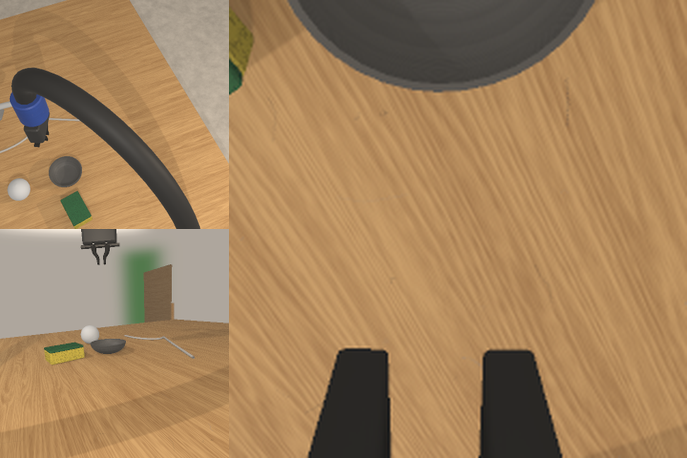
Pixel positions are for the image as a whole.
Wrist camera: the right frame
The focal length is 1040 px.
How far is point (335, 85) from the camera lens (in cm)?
37.5

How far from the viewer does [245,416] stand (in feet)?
1.545

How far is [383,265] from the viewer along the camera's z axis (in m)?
0.423

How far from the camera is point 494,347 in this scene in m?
0.451

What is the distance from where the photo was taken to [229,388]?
46.0 cm

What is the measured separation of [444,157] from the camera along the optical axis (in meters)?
0.394

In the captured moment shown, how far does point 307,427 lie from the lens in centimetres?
47.6
